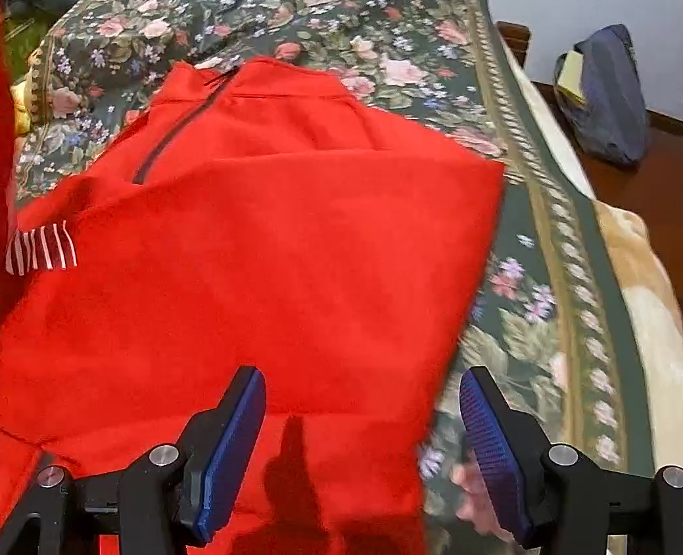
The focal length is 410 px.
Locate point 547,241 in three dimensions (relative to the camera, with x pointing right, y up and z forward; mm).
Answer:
(129, 23, 231)

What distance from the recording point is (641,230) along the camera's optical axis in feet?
0.905

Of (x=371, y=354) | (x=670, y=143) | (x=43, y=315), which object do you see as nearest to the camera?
(x=371, y=354)

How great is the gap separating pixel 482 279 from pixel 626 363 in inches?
3.95

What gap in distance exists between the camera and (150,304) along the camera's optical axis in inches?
7.88

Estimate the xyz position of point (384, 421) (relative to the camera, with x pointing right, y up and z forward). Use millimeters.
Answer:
(16, -55, 148)

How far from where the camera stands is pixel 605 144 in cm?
105.8

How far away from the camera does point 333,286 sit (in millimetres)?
185

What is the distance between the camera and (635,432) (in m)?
0.160

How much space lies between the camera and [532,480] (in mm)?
67

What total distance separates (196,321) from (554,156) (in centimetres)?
34.9

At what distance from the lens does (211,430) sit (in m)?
0.084

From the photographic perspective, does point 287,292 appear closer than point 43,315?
Yes

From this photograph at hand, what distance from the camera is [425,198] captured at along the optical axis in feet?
0.702

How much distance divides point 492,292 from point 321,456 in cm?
12.3

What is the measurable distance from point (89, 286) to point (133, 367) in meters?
0.065

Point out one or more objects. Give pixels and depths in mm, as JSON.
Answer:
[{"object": "floral bedspread", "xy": [346, 12], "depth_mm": 425}, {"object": "large red garment", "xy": [254, 262], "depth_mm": 193}, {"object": "dark bag", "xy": [602, 98], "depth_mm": 1005}]
